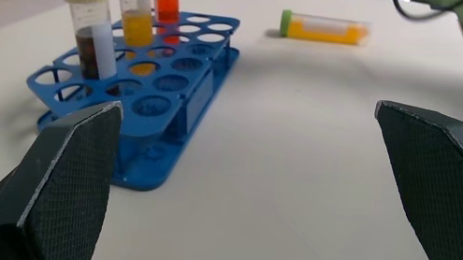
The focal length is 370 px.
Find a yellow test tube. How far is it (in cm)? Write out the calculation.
Position in the image: (301, 26)
Endpoints: (280, 22), (367, 36)
Span in the image = √((367 − 280)² + (36 − 22)²) = 88 px
Actual span ≈ 11.5 cm
Distance = focal length × actual span ÷ span in the image = 370 × 11.5 ÷ 88 = 48.4 cm
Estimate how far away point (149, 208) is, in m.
0.228
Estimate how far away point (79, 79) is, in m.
0.289
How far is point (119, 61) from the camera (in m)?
0.345
